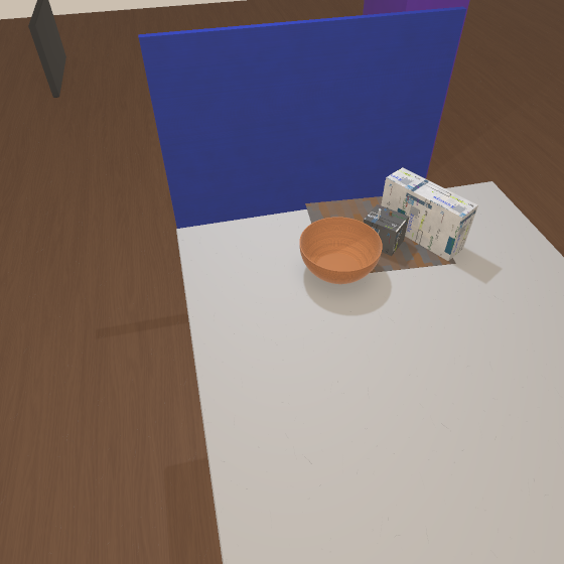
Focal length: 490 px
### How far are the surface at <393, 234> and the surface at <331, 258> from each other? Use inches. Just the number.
5.8

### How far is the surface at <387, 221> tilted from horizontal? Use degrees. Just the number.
1

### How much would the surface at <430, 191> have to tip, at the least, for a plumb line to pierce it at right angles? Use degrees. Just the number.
0

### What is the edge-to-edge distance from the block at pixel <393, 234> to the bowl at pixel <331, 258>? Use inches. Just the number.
0.7

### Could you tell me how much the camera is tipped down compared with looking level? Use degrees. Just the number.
46

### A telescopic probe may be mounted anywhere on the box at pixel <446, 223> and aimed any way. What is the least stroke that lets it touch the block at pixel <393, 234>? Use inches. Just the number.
0.6

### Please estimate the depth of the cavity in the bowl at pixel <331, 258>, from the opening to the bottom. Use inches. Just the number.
2.9

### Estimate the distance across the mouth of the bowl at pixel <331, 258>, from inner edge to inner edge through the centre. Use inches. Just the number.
6.8

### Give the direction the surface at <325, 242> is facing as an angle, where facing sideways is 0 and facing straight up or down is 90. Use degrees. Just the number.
37

